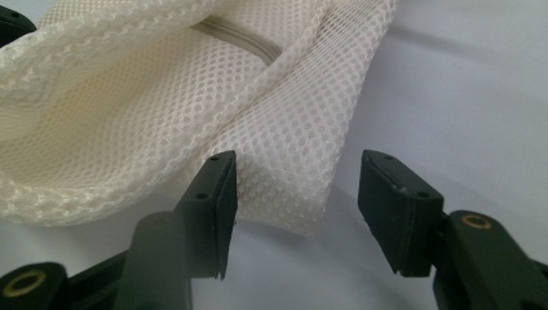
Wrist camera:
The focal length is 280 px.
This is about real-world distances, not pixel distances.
Straight-line distance, point [390, 274] to point [146, 144]: 12 cm.
Point [113, 199] and point [310, 75] are 10 cm apart.
The distance between the camera and point [511, 27] comes out to 15 cm.
The photo places point [146, 144] at a depth of 13 cm.
Out of point [390, 274] and point [310, 75], the one further from the camera is point [310, 75].
From the viewpoint of this photo, point [83, 177] is 13 cm away.
